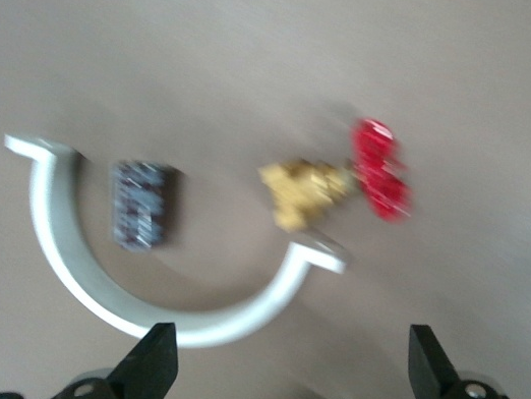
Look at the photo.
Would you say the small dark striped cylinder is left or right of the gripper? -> left
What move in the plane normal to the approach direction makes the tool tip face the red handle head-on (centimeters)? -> right by 3.9 centimetres / up by 7.3 centimetres
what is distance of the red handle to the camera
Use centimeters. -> 18.8 centimetres
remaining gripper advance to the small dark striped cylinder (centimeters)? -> 5.9 centimetres
